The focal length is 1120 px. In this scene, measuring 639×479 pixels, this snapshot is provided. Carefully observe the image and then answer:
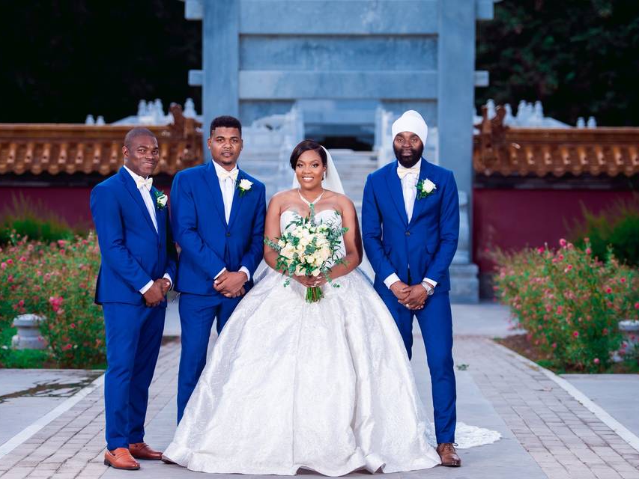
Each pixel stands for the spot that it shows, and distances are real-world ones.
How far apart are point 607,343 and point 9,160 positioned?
12.2 m

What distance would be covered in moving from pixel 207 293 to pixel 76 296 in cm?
439

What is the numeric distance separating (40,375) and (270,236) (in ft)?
14.2

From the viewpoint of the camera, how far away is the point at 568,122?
3091 cm

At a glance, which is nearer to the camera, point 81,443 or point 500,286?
point 81,443

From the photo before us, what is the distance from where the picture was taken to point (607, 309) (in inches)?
440

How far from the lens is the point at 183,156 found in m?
19.5

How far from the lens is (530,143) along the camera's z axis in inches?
789

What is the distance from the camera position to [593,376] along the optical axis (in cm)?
1060

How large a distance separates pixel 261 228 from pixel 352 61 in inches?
501

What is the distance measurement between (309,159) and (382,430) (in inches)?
67.8

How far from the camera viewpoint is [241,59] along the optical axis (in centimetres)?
1971

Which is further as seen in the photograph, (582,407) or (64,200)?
(64,200)

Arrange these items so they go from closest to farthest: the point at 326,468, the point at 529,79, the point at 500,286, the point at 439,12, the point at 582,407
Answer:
the point at 326,468
the point at 582,407
the point at 500,286
the point at 439,12
the point at 529,79

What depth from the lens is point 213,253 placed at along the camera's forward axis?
7.02m

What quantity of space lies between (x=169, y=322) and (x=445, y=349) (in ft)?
30.8

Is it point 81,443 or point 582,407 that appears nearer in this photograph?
point 81,443

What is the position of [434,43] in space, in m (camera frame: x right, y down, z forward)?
(2.02, -3.44, 19.70)

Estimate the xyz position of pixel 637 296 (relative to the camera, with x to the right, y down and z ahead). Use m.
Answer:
(3.25, 0.58, 11.49)

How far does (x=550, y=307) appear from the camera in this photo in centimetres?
1152

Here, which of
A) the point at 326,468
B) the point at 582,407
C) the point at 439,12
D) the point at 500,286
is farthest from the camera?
the point at 439,12

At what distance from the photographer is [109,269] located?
22.3 ft

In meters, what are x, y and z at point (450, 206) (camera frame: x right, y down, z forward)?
(0.84, -0.21, 7.21)
